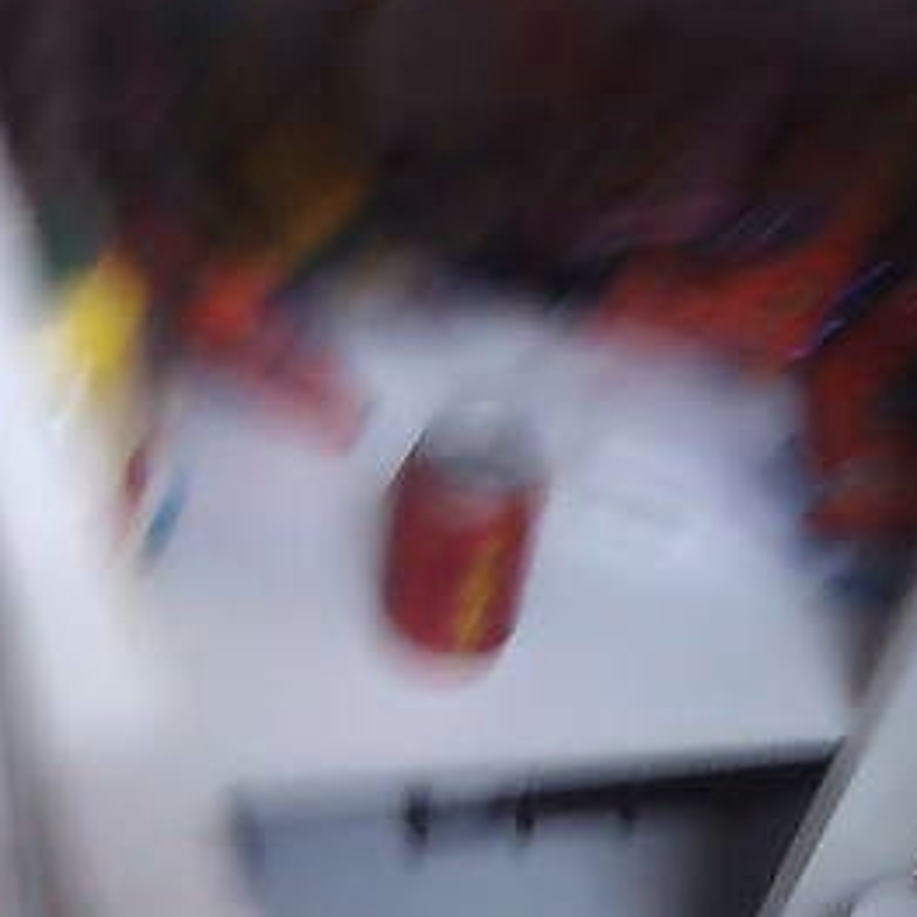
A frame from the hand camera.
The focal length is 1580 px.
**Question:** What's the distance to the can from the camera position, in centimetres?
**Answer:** 68.7 cm

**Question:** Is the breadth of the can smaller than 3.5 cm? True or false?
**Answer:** false

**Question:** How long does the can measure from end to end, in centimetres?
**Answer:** 12.4 cm

